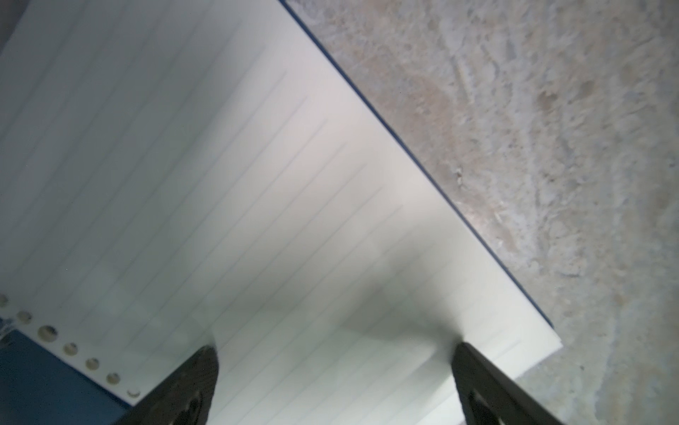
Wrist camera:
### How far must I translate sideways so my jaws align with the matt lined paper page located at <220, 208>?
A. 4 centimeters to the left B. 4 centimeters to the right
A. 4 centimeters to the left

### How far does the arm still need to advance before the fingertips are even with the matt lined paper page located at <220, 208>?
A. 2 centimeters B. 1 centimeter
A. 2 centimeters

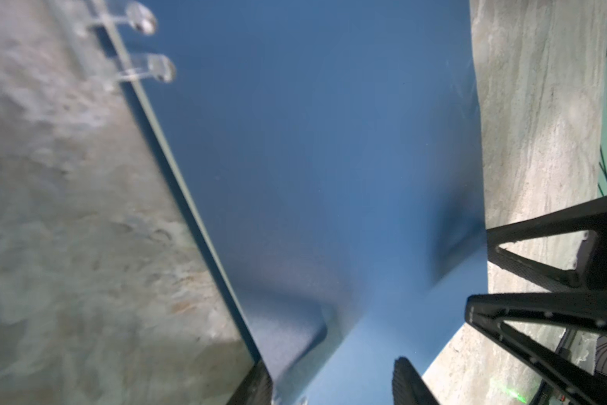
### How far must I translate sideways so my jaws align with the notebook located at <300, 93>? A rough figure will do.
1 centimeter to the left

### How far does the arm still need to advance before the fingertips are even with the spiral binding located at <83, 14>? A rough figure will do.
1 centimeter

